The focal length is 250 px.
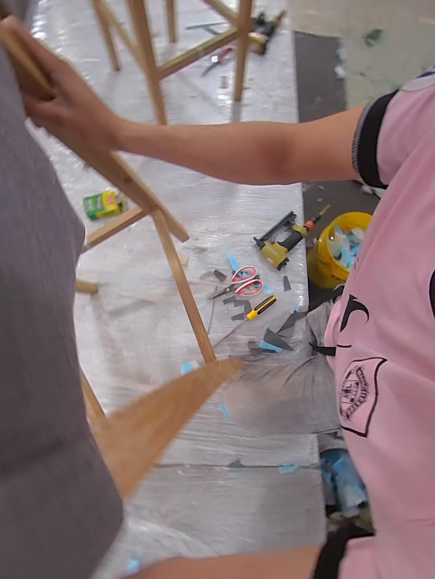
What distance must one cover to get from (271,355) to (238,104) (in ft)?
3.298

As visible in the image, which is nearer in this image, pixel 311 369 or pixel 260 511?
pixel 311 369

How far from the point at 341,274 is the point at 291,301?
0.480 m

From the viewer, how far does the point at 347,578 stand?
158 mm

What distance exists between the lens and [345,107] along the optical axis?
6.286 feet

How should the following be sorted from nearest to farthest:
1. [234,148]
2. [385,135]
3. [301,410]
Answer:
[385,135] → [234,148] → [301,410]

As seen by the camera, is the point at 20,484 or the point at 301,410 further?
the point at 301,410

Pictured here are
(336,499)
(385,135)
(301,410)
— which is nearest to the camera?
(385,135)

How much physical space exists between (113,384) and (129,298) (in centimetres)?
26.4

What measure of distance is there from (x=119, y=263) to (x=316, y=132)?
0.712 meters

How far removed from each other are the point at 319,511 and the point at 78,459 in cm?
85.9

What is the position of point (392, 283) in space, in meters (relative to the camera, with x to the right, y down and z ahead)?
(0.169, -0.006, 0.239)

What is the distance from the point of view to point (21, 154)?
14.2 centimetres

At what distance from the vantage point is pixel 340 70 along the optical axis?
182.9cm

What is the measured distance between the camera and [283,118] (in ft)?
3.373

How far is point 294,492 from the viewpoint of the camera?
0.694 m

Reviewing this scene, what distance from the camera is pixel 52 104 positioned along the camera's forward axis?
26.7 centimetres

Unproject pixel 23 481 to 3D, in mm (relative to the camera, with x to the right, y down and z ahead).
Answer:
(-74, 74, 95)

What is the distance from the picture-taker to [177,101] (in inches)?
40.58

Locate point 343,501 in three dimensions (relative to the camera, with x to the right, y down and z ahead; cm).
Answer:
(49.6, 84.0, 97.6)

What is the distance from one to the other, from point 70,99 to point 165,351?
0.644 metres

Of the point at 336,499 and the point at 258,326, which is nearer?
the point at 258,326

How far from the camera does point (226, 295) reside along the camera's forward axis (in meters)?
0.828
